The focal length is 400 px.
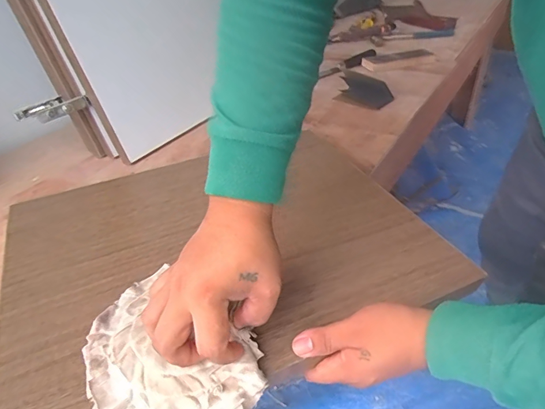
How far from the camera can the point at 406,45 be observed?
3.938ft

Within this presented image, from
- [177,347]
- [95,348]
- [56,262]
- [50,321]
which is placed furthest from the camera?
[56,262]

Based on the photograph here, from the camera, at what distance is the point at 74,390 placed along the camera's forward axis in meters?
0.336

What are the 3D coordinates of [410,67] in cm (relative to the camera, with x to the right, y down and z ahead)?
(34.2, -33.7, 98.1)

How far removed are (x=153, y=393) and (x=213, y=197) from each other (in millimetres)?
167

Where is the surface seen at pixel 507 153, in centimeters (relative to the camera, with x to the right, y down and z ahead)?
(103.7, -22.3, 172.1)

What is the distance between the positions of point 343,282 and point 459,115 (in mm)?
1892

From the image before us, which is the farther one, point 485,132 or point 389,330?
point 485,132

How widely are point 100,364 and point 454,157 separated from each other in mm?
1899

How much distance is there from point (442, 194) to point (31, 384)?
1587mm

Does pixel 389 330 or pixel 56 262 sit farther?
pixel 56 262

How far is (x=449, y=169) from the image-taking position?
1859 mm

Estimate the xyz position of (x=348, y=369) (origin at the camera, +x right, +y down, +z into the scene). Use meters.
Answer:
(0.065, 0.142, 0.334)

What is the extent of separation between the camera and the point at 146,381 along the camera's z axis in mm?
330

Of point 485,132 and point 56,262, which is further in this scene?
point 485,132

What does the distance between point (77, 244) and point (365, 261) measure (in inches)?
13.52

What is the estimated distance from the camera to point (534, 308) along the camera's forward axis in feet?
0.959

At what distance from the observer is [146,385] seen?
327 mm

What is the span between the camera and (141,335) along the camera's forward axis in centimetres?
36.5

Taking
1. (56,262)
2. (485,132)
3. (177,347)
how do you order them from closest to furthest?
(177,347), (56,262), (485,132)

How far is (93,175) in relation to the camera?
662 millimetres

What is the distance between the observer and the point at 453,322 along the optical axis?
309mm

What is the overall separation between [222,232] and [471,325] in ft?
0.683
